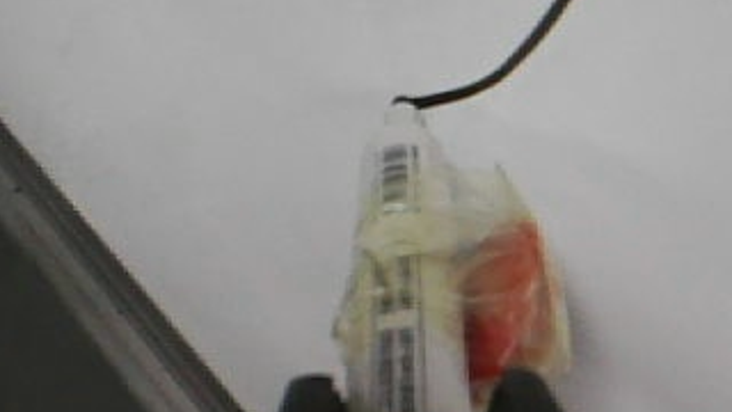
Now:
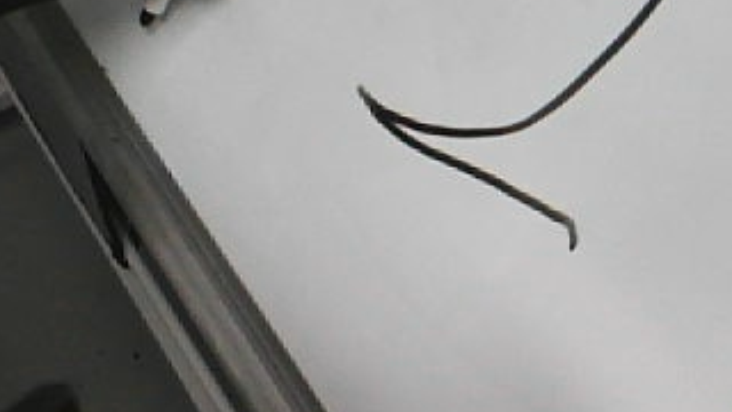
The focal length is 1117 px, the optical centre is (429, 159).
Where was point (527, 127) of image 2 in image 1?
[501, 75]
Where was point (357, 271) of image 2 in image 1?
[321, 306]
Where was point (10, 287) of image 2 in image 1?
[55, 360]
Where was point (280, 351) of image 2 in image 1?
out of view
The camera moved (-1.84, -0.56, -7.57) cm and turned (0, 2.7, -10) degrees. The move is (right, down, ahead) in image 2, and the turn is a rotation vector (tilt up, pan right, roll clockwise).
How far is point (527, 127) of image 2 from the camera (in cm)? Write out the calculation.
Match in image 1: (501, 75)
Lens distortion: small
With the camera's turn undone = (501, 75) rotated by (0, -2.7, 10) degrees = (462, 84)
Disparity in x = 462 - 527 = -65 px
Pixels from centre = 462 - 429 = 33 px
Depth = (focal length × move right - pixels from centre × move ahead) / disparity = (1117 × (-1.84) - 33 × (-7.57)) / (-65) = (-2055.28 - (-249.81)) / (-65) = -1805.47 / (-65) = 27.8 cm
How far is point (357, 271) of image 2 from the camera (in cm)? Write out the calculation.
Match in image 1: (321, 306)
Lens distortion: small
With the camera's turn undone = (321, 306) rotated by (0, -2.7, 10) degrees = (244, 281)
Disparity in x = 244 - 357 = -113 px
Pixels from centre = 244 - 429 = -185 px
Depth = (focal length × move right - pixels from centre × move ahead) / disparity = (1117 × (-1.84) - (-185) × (-7.57)) / (-113) = (-2055.28 - 1400.45) / (-113) = -3455.73 / (-113) = 30.6 cm
